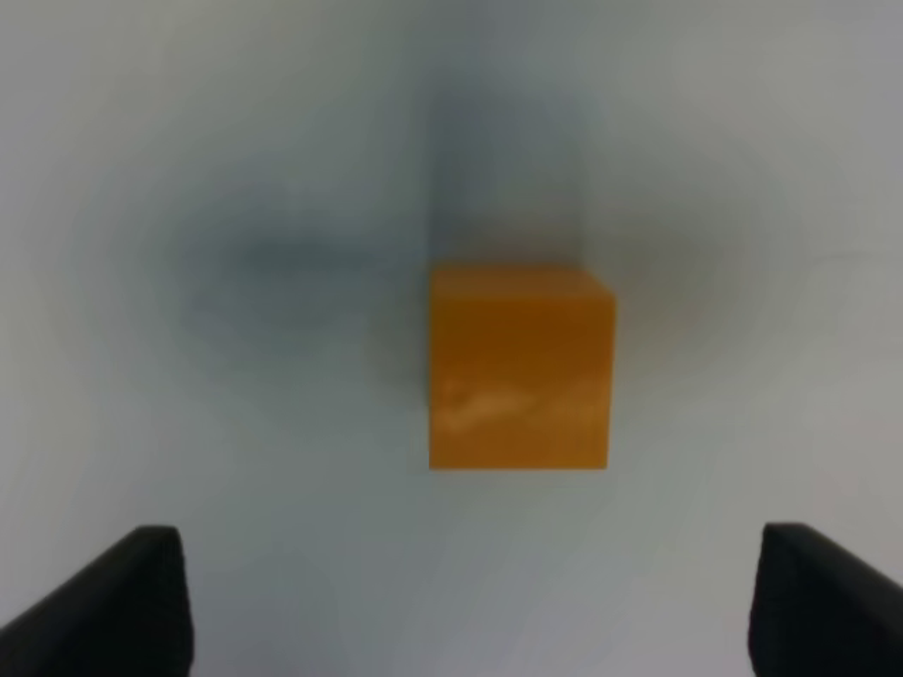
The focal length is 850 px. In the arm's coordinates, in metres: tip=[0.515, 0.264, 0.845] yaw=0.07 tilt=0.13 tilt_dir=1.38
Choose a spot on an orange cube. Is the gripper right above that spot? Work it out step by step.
Orange cube: pixel (521, 367)
Going straight down, the gripper lands at: (463, 405)
Offset right in the picture ≈ 0.013 m
Offset up in the picture ≈ 0.008 m
Picture right, in the arm's axes = (cos(yaw), sin(yaw)) = (cos(0.07), sin(0.07)) = (0.998, 0.070)
Picture up, in the arm's axes = (-sin(yaw), cos(yaw)) = (-0.070, 0.998)
Move = offset right * picture right + offset up * picture up = 0.013 * (0.998, 0.070) + 0.008 * (-0.070, 0.998) = (0.012, 0.009) m
Target = tip + move = (0.515, 0.264) + (0.012, 0.009) = (0.527, 0.273) m
Length of the move = sqrt(0.012^2 + 0.009^2) = 0.015 m
Lined up (within 0.02 m)? 0.015 < 0.02, so yes
